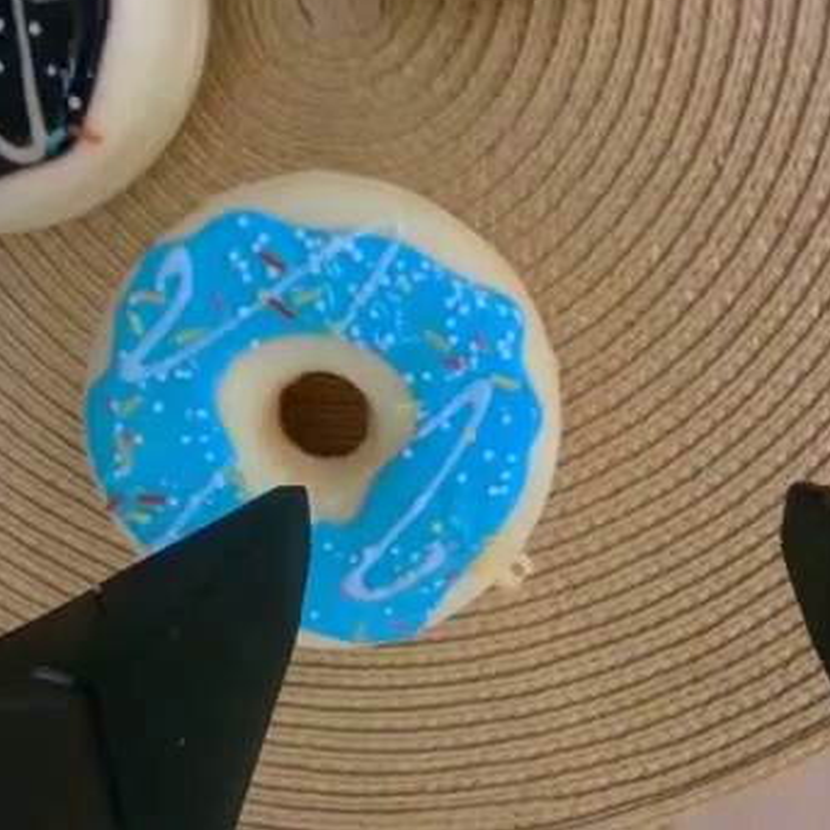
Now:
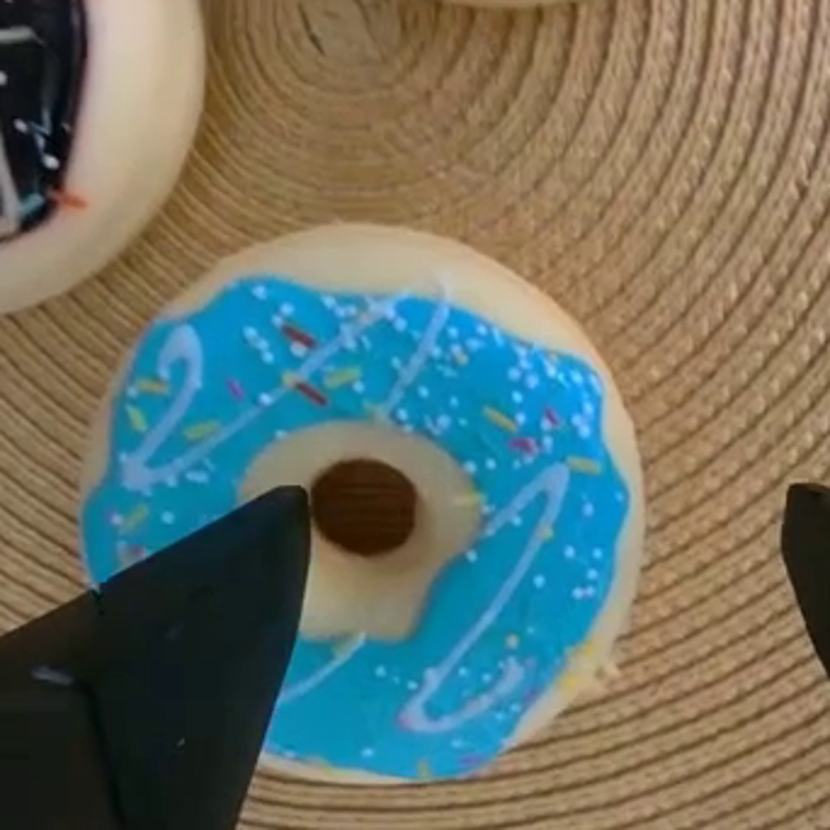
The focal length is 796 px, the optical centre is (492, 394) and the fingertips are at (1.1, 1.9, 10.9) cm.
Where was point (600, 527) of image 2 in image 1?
[516, 436]
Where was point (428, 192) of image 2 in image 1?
[396, 150]
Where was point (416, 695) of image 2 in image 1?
[355, 568]
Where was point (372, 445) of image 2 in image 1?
[329, 356]
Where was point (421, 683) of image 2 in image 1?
[360, 558]
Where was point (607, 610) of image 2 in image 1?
[519, 507]
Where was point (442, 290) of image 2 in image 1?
[395, 230]
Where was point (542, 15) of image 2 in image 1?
[502, 3]
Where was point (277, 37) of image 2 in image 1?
[273, 8]
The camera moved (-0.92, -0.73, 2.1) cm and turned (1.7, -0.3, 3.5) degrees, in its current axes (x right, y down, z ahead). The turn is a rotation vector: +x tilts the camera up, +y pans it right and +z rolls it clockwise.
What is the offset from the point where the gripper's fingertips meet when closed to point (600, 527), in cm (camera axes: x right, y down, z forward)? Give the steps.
In image 1: (516, 436)
Lens distortion: small
Without the rotation = (516, 436) rotated by (-1.7, 0.3, -3.5) degrees = (523, 458)
Shift in x = 523 - 600 = -77 px
Pixels from centre = 523 - 492 = 31 px
Depth = (focal length · move right - pixels from centre · move ahead) / shift = (796 · (-0.92) - 31 · 2.1) / (-77) = (-732.32 - 65.1) / (-77) = -797.42 / (-77) = 10.4 cm
Right of the camera = (x - centre x) · depth / focal length = (600 - 492) · 10.4 / 796 = 1.4 cm
Down from the camera = (y - centre y) · depth / focal length = (527 - 394) · 10.4 / 796 = 1.7 cm
From the fingertips = (right, down, depth) - fingertips = (1.4, 1.7, 10.4) - (1.1, 1.9, 10.9) = (0.3, -0.2, -0.5) cm
Between the fingers? yes
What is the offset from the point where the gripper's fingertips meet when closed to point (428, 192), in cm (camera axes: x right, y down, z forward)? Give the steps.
In image 1: (396, 150)
Lens distortion: small
Without the rotation = (396, 150) rotated by (-1.7, 0.3, -3.5) degrees = (387, 182)
Shift in x = 387 - 428 = -41 px
Pixels from centre = 387 - 492 = -105 px
Depth = (focal length · move right - pixels from centre · move ahead) / shift = (796 · (-0.92) - (-105) · 2.1) / (-41) = (-732.32 - (-220.5)) / (-41) = -511.82 / (-41) = 12.5 cm
Right of the camera = (x - centre x) · depth / focal length = (428 - 492) · 12.5 / 796 = -1.0 cm
Down from the camera = (y - centre y) · depth / focal length = (192 - 394) · 12.5 / 796 = -3.2 cm
From the fingertips = (right, down, depth) - fingertips = (-1.0, -3.2, 12.5) - (1.1, 1.9, 10.9) = (-2.1, -5.1, 1.6) cm
Between the fingers? no
